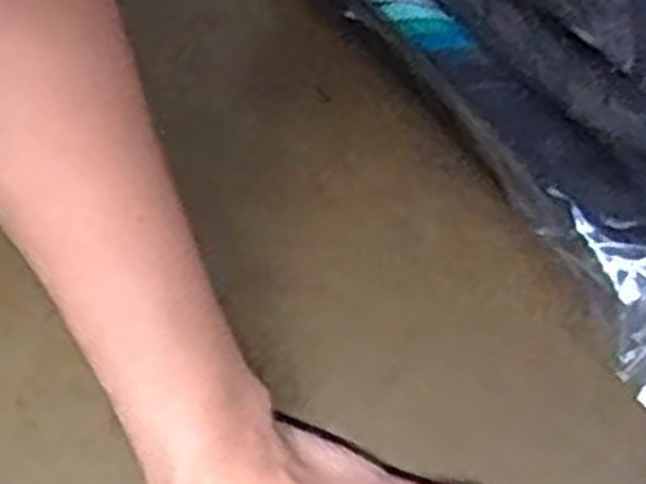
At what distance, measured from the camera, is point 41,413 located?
1.262ft

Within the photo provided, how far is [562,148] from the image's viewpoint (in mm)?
366

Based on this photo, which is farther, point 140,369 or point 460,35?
point 460,35

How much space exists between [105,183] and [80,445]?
130 millimetres

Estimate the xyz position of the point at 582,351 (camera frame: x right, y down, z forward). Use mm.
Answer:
(98, 40, 398)

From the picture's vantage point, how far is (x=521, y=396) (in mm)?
398

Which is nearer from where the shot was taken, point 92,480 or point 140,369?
point 140,369

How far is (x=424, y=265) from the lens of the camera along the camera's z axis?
42.5 centimetres

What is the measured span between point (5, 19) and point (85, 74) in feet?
0.082

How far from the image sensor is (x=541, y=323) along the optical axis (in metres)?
0.405

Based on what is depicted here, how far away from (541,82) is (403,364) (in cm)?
12.4

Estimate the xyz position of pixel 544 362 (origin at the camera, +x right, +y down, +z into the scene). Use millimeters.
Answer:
(84, 45, 401)

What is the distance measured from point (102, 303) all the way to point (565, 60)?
0.167m

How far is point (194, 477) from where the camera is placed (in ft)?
1.071

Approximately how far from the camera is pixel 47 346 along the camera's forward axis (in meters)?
0.399

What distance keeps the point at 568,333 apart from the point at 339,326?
8.9 cm

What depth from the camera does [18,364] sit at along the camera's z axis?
1.289 feet

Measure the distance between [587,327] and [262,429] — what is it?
135 mm

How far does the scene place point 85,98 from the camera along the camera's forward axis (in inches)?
10.93

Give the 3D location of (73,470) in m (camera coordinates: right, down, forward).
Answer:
(-0.086, 0.078, 0.376)
